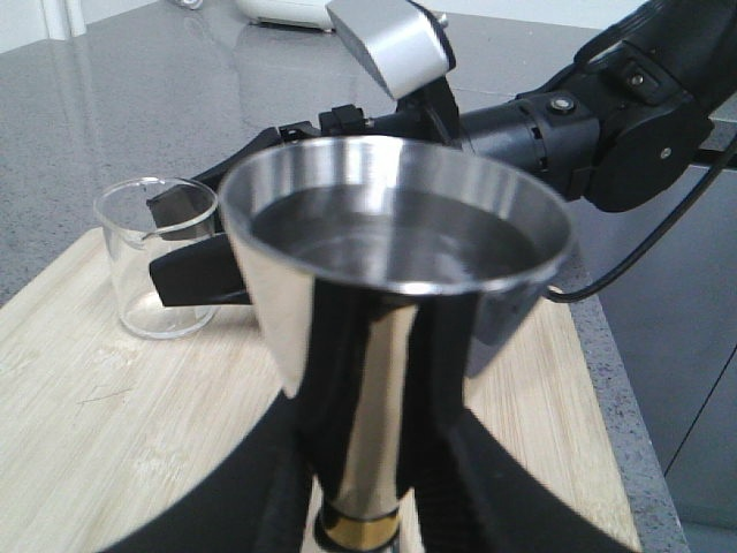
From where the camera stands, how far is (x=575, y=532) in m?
0.066

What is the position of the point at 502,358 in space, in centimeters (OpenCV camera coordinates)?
(6.4, 5.1, 27.3)

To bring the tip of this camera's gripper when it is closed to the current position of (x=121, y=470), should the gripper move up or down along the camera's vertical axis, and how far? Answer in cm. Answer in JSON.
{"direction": "down", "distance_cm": 4.5}

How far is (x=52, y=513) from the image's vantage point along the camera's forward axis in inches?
7.45

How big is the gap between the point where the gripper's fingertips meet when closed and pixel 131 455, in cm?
13.5

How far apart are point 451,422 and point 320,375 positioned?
0.082 ft

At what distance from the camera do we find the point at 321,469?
90mm

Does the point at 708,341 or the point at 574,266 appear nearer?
the point at 574,266

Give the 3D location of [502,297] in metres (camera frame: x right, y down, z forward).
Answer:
(0.016, 0.005, 0.068)

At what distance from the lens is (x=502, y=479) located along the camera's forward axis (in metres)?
0.078

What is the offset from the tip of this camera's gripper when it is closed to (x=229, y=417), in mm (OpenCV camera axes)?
(-56, 33, 113)

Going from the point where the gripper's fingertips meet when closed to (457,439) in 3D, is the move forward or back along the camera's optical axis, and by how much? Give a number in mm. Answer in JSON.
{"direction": "back", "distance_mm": 28}

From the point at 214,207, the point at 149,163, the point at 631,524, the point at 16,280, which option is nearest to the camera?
the point at 631,524

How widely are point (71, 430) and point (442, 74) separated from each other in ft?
0.657

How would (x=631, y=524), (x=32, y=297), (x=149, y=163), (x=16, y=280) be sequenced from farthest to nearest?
1. (x=149, y=163)
2. (x=16, y=280)
3. (x=32, y=297)
4. (x=631, y=524)

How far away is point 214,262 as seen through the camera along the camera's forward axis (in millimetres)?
239

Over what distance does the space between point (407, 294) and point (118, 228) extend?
0.665 ft

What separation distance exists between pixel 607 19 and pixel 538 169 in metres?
1.070

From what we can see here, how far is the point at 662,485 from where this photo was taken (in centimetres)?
24.2

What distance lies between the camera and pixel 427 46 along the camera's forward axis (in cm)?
21.8

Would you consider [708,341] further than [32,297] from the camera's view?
Yes

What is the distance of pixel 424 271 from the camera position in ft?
0.312

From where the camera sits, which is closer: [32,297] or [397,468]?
[397,468]

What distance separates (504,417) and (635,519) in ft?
0.201

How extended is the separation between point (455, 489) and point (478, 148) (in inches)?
7.92

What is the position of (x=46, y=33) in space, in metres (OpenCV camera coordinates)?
(-0.421, -0.286, 0.748)

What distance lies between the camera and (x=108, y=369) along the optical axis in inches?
9.65
